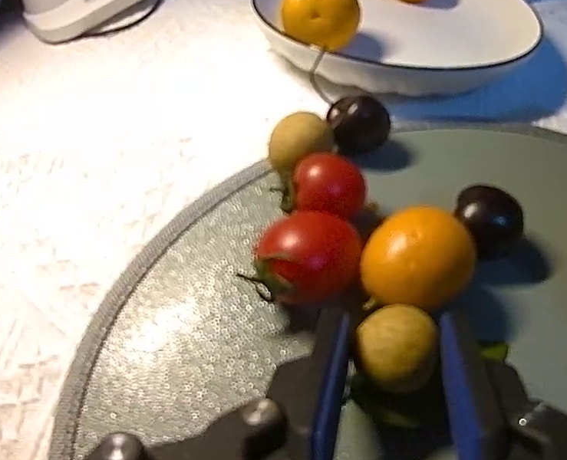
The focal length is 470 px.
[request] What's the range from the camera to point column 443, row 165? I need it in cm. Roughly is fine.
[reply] 19
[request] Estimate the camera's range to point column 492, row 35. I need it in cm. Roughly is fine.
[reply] 26
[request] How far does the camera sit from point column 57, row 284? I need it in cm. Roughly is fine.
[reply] 16
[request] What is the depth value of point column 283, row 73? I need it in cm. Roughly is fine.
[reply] 25
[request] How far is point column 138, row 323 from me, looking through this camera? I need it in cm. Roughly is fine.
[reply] 15
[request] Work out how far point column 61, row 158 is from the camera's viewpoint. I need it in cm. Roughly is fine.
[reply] 21
